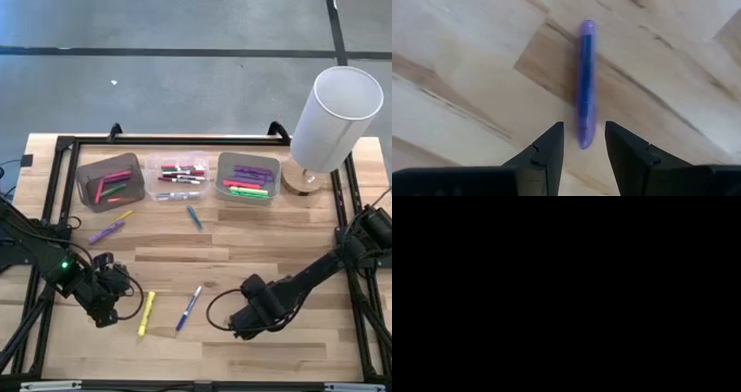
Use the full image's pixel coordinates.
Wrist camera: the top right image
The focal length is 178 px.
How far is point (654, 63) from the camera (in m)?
0.125
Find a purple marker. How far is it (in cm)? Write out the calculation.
Pixel: (585, 81)
Edges: (586, 19), (586, 148)
Apparent size = 148 - 19 = 129 px
Physical size ≈ 9.2 cm
Distance = focal length × physical size / apparent size = 178 × 9.2 / 129 = 12.7 cm
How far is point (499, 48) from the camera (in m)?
0.111
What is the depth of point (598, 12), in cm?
11.0
